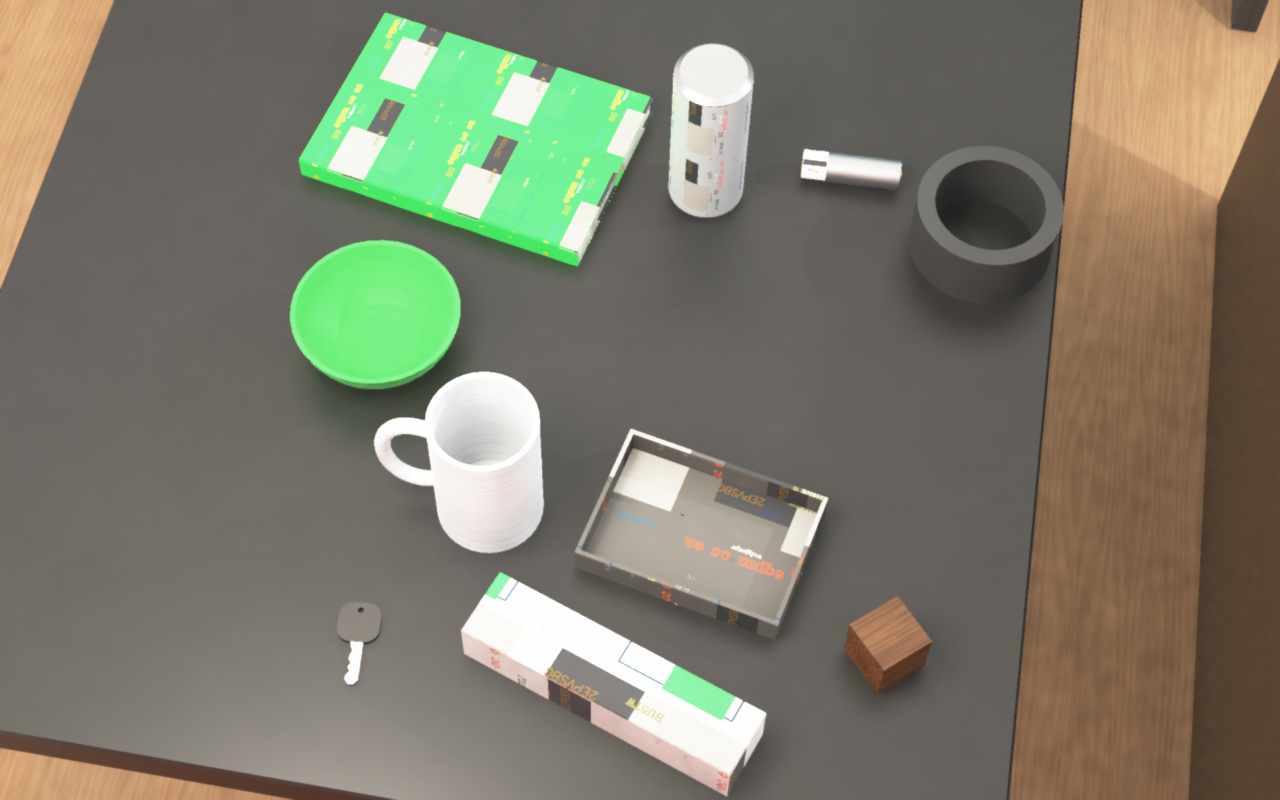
Query: Are the camera and the box located at 613,683 less than 90 centimetres apart?
Result: No
Query: Give me the depth of the key located at 358,632. Report lengths in cm. Use a full sentence.
Result: Looking through the camera, the key located at 358,632 is about 135 centimetres away.
Query: What's the distance to the cube located at 887,644 from the camera position? Report lengths in cm. Use a full sentence.
Result: The cube located at 887,644 has a depth from the camera of 132 centimetres.
Query: What distance is there between the can located at 709,129 and the cube located at 887,644? Report lengths in cm. Use a full sentence.
Result: The real-world distance between the can located at 709,129 and the cube located at 887,644 is approximately 36 centimetres.
Query: Tell me how far into the scene the can located at 709,129 sits, measured from the camera. Report lengths in cm. Use a full sentence.
Result: The camera is separated from the can located at 709,129 by 143 centimetres.
